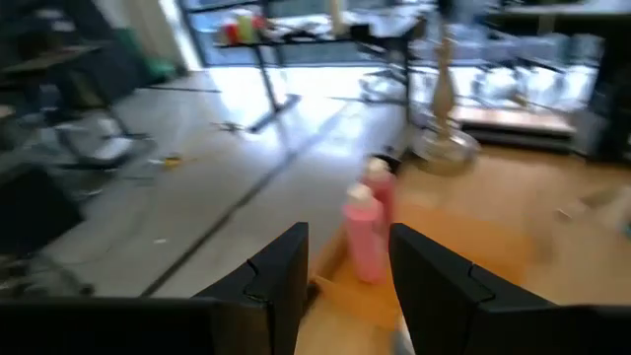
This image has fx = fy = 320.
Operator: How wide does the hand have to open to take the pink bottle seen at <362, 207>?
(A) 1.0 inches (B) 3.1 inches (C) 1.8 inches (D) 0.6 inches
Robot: C
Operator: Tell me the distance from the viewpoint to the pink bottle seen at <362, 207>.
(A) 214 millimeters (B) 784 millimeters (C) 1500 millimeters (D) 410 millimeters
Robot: D
